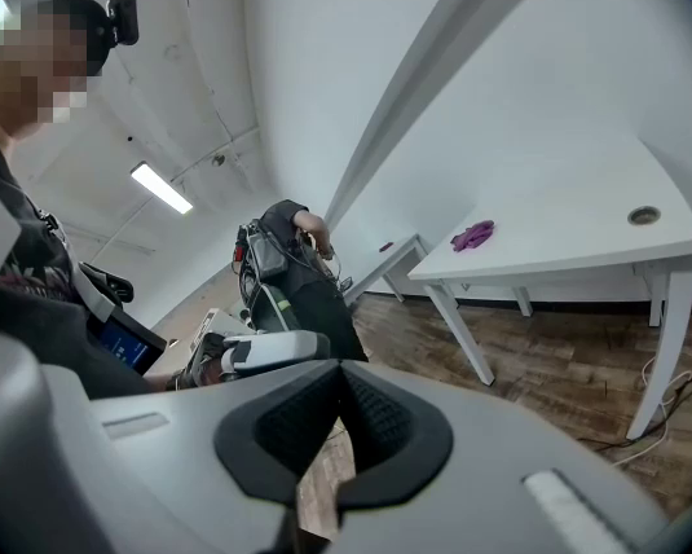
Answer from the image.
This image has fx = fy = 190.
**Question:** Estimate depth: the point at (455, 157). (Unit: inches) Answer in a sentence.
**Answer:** Measured from the camera, the point at (455, 157) is 31.1 inches away.

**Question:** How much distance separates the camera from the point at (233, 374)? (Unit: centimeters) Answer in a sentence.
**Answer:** The z-distance from the camera to the point at (233, 374) is 15.7 centimeters.

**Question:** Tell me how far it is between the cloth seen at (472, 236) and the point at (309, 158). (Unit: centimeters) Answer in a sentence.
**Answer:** distance from the cloth seen at (472, 236) to the point at (309, 158) is roughly 170.7 centimeters

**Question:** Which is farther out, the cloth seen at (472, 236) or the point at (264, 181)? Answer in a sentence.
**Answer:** Between the cloth seen at (472, 236) and the point at (264, 181), the object deeper in the scene is the point at (264, 181).

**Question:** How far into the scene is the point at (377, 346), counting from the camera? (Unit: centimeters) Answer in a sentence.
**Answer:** The camera is separated from the point at (377, 346) by 196.8 centimeters.

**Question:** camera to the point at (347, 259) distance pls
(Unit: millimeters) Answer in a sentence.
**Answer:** The distance between the lens and the point at (347, 259) is 3280 millimeters.

